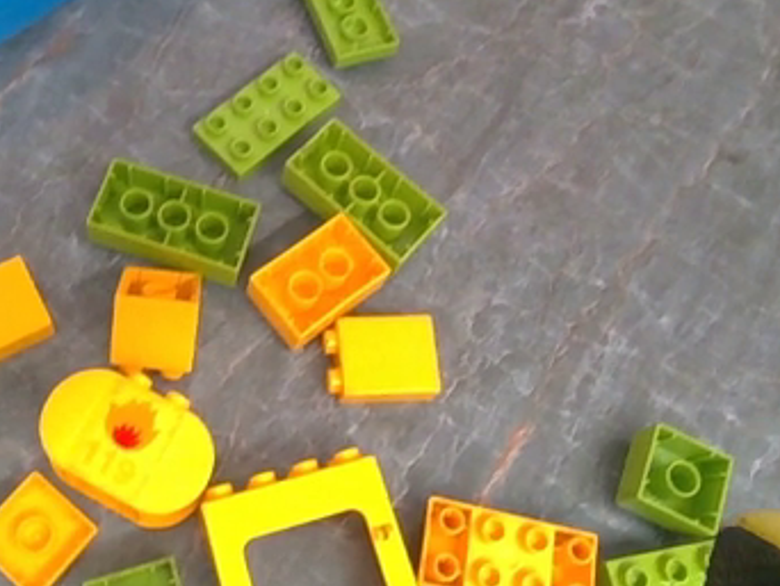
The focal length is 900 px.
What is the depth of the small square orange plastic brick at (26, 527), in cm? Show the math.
Actual span ~ 3.2 cm
Edge pixels: (2, 503), (67, 567)
Span in pixels = sqrt((67 - 2)**2 + (567 - 503)**2) = 91 px
Depth = focal length * actual span / span in pixels = 900 * 3.2 / 91 = 31.6 cm
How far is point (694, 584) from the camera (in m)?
0.32
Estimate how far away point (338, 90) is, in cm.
42.2
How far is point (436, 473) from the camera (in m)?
0.35
